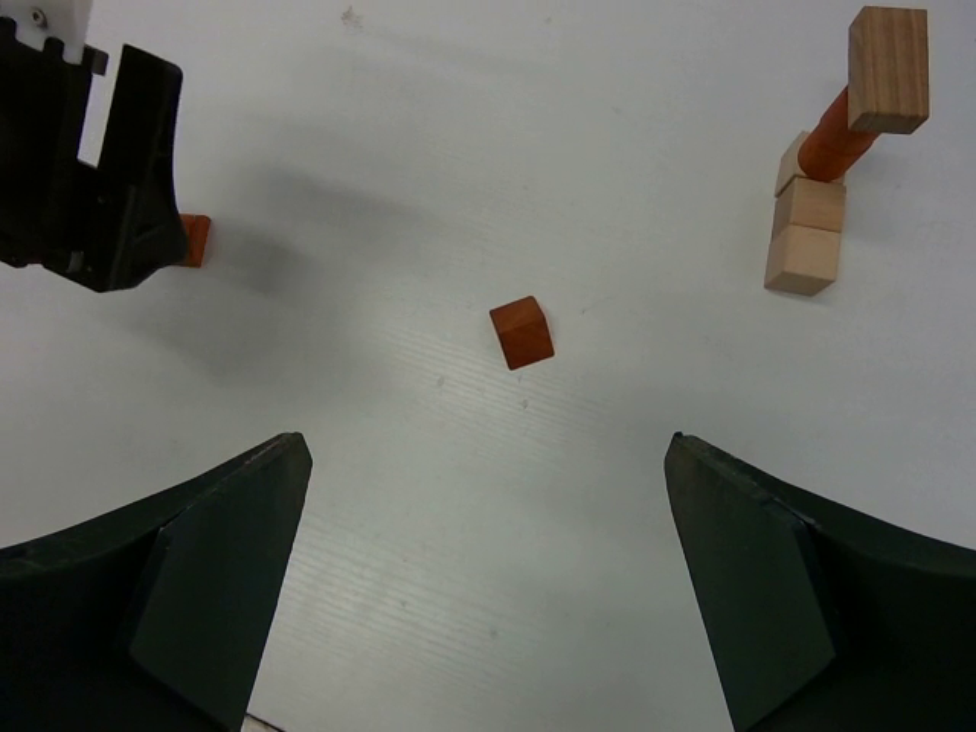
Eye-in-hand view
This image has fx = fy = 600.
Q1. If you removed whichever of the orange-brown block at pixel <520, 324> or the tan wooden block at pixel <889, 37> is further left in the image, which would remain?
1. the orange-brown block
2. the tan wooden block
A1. 2.

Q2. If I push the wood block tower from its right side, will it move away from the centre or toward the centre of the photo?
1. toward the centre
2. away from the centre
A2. 1.

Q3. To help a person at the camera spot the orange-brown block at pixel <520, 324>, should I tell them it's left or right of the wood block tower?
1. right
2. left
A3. 2.

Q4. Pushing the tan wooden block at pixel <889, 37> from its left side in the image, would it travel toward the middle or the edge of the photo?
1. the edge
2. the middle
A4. 1.

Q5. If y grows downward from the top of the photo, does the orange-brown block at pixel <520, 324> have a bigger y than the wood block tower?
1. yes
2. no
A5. 1.

